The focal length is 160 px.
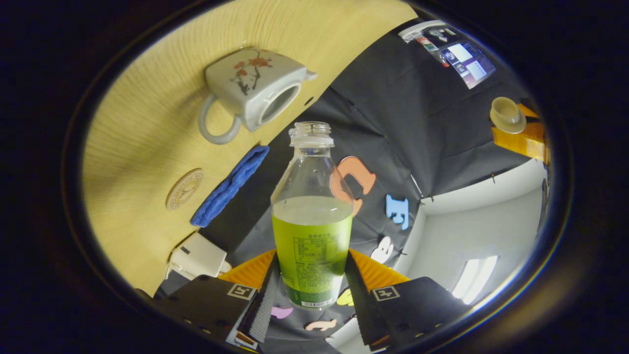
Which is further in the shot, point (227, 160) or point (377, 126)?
point (377, 126)

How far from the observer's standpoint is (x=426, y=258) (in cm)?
162.6

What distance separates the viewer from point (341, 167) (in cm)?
89.0

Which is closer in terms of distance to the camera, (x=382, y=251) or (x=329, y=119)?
(x=329, y=119)

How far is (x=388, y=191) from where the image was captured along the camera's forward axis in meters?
1.117

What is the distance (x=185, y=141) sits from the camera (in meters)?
0.131

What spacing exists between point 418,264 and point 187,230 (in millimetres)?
2665

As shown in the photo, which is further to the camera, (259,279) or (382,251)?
(382,251)

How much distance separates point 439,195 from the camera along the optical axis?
1.493 metres

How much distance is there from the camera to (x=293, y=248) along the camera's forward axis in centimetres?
9.8

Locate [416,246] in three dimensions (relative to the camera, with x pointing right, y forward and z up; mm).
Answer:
(1549, 1866, -1149)

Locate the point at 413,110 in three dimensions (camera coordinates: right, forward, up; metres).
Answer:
(0.621, 0.772, 0.511)

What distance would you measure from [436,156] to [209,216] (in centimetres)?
147.7

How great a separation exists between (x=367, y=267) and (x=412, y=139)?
118.4 cm

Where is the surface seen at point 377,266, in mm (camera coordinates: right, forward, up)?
(46, 97, -74)

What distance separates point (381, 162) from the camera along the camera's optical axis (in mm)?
1087

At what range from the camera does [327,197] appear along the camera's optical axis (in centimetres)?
10.1

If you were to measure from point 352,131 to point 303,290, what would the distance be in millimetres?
1020

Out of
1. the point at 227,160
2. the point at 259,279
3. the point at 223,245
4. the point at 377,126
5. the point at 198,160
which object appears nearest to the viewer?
the point at 259,279

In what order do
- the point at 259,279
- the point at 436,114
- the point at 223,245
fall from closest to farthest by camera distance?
the point at 259,279, the point at 223,245, the point at 436,114

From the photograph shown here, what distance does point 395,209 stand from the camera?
1.164m

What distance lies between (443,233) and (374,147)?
1964 mm

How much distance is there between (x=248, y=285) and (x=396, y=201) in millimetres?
1320
